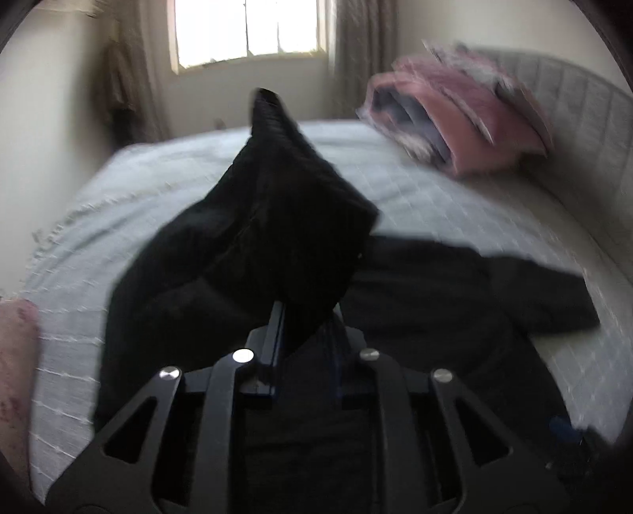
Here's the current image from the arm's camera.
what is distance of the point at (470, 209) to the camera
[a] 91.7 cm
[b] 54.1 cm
[b] 54.1 cm

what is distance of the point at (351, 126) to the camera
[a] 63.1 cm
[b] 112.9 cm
[b] 112.9 cm

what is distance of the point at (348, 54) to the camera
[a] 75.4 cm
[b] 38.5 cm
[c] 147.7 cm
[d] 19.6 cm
[c] 147.7 cm

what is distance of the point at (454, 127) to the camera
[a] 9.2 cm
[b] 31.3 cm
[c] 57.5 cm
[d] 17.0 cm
[c] 57.5 cm

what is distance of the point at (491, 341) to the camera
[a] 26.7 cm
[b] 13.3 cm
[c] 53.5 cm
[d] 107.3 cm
[a] 26.7 cm

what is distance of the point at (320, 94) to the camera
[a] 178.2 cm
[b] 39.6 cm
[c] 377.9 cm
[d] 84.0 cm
[a] 178.2 cm

